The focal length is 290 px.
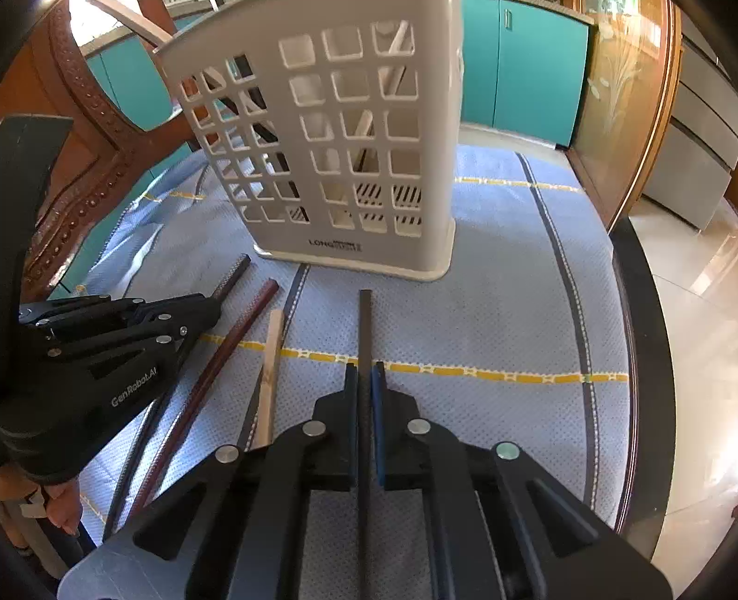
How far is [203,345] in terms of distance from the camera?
0.490 feet

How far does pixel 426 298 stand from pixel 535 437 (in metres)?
0.091

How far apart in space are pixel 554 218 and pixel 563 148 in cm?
143.7

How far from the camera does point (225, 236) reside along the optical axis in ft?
0.657

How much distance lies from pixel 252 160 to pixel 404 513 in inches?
6.91

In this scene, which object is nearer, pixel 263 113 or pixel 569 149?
pixel 263 113

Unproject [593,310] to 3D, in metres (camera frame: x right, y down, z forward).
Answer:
(0.130, 0.006, 0.128)

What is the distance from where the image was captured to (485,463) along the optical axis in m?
0.067

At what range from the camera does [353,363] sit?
136 millimetres

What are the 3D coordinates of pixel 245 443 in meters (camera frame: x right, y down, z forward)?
(-0.059, 0.069, 0.116)

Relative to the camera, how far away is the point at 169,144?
0.685ft

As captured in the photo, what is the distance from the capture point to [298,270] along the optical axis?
0.176 m

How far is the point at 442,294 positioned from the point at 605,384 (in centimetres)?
10.4

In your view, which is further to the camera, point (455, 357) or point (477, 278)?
point (477, 278)

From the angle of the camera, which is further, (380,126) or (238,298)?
(238,298)

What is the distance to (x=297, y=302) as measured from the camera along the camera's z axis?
0.529 ft

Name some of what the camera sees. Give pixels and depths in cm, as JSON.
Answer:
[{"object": "black chopstick", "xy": [365, 323], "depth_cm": 14.5}]

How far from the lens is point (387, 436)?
0.262 feet
